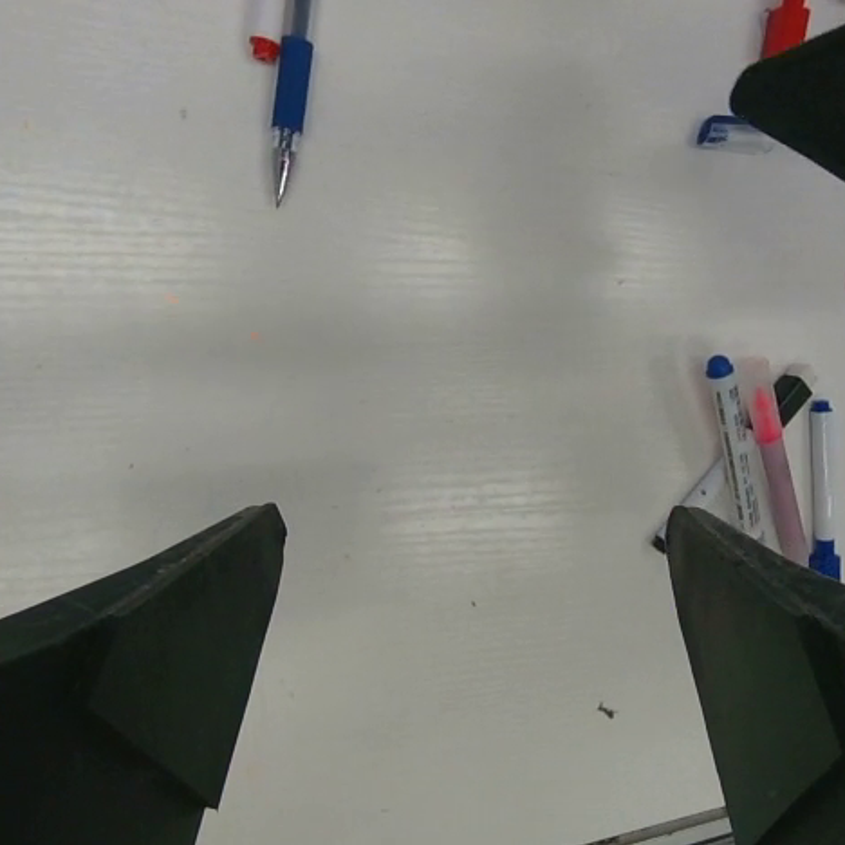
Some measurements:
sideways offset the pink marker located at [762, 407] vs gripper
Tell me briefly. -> 0.121m right.
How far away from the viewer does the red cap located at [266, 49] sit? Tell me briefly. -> Estimated at 0.228m.
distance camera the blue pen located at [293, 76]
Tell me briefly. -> I'd say 0.233m.
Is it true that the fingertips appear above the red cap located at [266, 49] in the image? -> No.
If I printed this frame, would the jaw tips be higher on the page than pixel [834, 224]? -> No.
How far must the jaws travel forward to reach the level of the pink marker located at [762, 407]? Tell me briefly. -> Around 0.126m forward.
